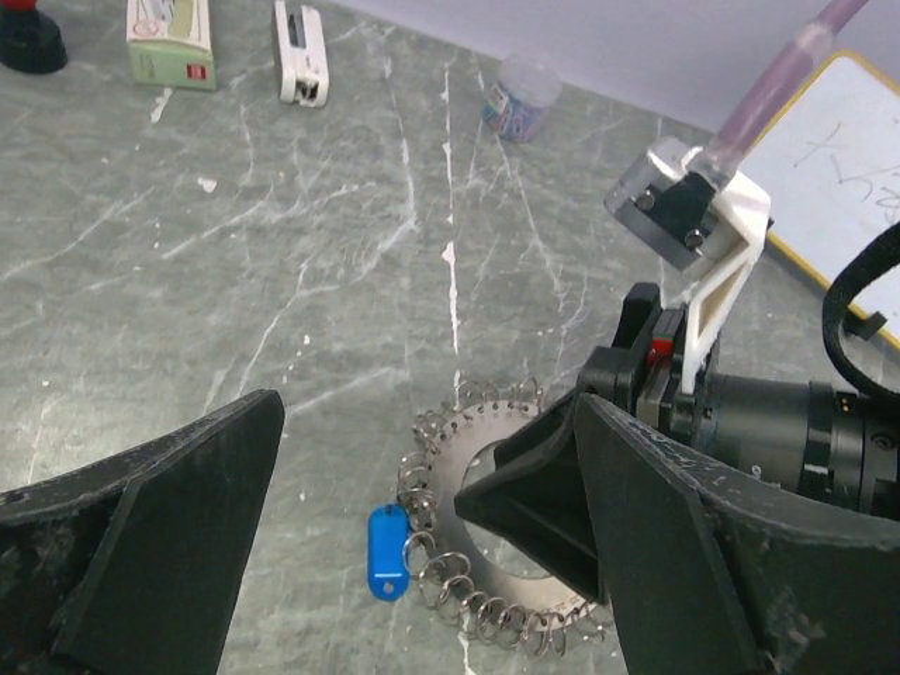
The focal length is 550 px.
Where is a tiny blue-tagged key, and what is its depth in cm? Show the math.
Location: (388, 523)
Endpoints: (388, 504), (388, 601)
Apparent size = 601 - 504 = 97 px
Real size ≈ 4.9 cm
Depth = focal length * real size / apparent size = 550 * 4.9 / 97 = 27.8 cm
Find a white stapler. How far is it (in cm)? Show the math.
Location: (298, 41)
Endpoints: (275, 55), (325, 51)
Apparent size = sqrt((325 - 275)^2 + (55 - 51)^2) = 50 px
Real size ≈ 4.2 cm
Depth = focal length * real size / apparent size = 550 * 4.2 / 50 = 46.2 cm
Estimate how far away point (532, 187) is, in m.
0.503
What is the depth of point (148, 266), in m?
0.334
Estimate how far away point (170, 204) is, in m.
0.360
